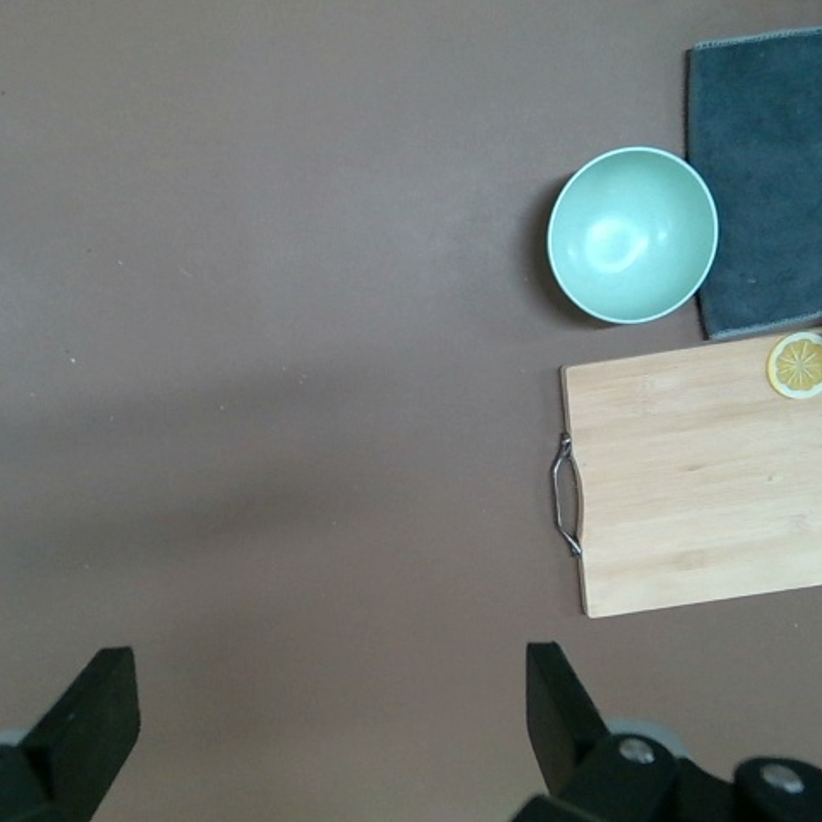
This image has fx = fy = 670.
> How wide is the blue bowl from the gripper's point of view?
12.9 cm
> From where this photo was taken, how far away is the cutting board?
58.9 cm
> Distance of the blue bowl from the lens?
55.2 cm
